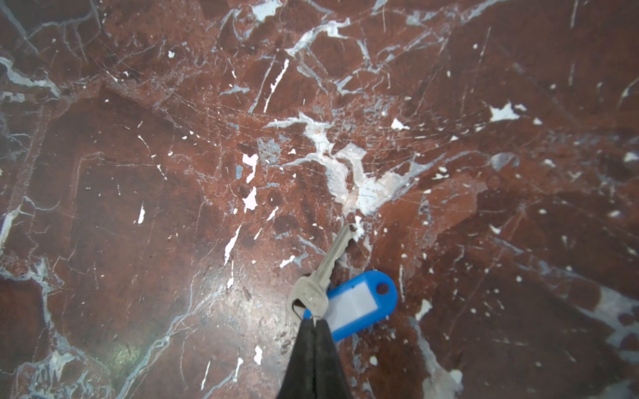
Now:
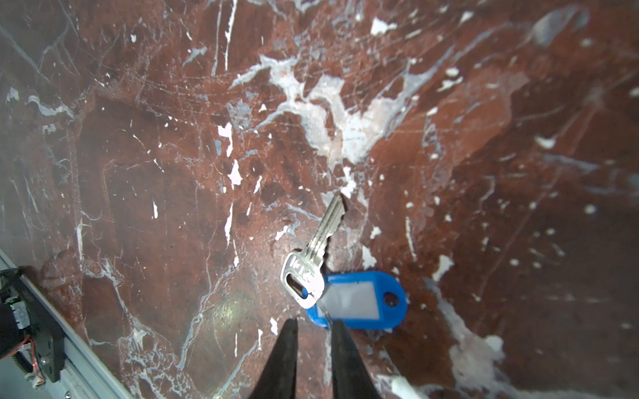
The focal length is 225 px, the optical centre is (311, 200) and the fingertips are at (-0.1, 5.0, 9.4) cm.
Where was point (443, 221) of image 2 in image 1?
[427, 273]
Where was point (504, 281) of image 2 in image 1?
[466, 324]
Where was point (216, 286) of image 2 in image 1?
[198, 307]
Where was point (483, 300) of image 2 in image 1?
[451, 339]
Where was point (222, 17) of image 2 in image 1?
[271, 72]
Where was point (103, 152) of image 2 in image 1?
[89, 141]
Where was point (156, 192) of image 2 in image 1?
[149, 196]
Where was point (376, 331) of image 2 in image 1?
[363, 363]
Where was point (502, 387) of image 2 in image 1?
out of view
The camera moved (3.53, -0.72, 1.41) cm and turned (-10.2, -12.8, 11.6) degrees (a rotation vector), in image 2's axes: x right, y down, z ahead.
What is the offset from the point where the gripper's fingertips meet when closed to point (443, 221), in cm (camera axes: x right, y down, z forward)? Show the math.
In image 1: (427, 273)
Lens distortion: small
Corrected for the turn = (427, 273) rotated by (10.2, 12.8, -11.6) degrees = (505, 206)
Shift in x = 505 - 443 = 62 px
Pixels from centre = 505 - 311 = 194 px
Depth = (focal length * move right - pixels from centre * move ahead) / shift = (225 * 3.53 - 194 * 1.41) / 62 = (794.25 - 273.54) / 62 = 520.71 / 62 = 8.4 cm
Right of the camera = (x - centre x) * depth / focal length = (443 - 311) * 8.4 / 225 = 4.9 cm
Down from the camera = (y - centre y) * depth / focal length = (221 - 200) * 8.4 / 225 = 0.8 cm
Offset = (right, down, depth) - fingertips = (4.9, 0.8, 8.4) - (-0.1, 5.0, 9.4) = (5.0, -4.2, -1.0) cm
Would closing now pinch that exact spot? no
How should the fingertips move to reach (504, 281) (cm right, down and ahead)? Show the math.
In image 1: (466, 324)
Lens distortion: small
Corrected for the turn = (466, 324) rotated by (10.2, 12.8, -11.6) degrees = (561, 254)
Shift in x = 561 - 504 = 57 px
Pixels from centre = 561 - 311 = 250 px
Depth = (focal length * move right - pixels from centre * move ahead) / shift = (225 * 3.53 - 250 * 1.41) / 57 = (794.25 - 352.5) / 57 = 441.75 / 57 = 7.8 cm
Right of the camera ~ 6.7 cm
Down from the camera ~ 2.6 cm
Offset = (right, down, depth) - fingertips = (6.7, 2.6, 7.8) - (-0.1, 5.0, 9.4) = (6.8, -2.4, -1.6) cm
Would closing now pinch that exact spot? no
